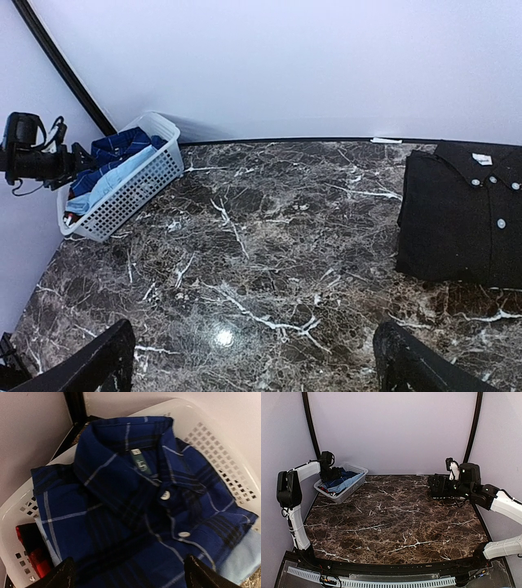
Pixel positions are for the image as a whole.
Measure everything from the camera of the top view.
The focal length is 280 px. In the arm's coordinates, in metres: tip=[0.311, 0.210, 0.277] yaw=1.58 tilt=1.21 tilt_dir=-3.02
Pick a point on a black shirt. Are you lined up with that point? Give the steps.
Black shirt: pixel (465, 212)
Where the gripper would land, going straight down: (323, 382)
Gap right in the image ≈ 0.218 m
Gap up in the image ≈ 0.152 m
Image right, in the arm's axes = (cos(yaw), sin(yaw)) = (cos(1.58), sin(1.58)) = (-0.009, 1.000)
Image up, in the arm's axes = (-sin(yaw), cos(yaw)) = (-1.000, -0.009)
Move = gap right · image right + gap up · image up = 0.218 · (-0.009, 1.000) + 0.152 · (-1.000, -0.009) = (-0.154, 0.217) m
Target = tip + move = (0.311, 0.210) + (-0.154, 0.217) = (0.157, 0.427) m
Distance to move = √((-0.154)² + 0.217²) = 0.266 m
Lined up (within 0.02 m)? 0.266 ≥ 0.02, so no
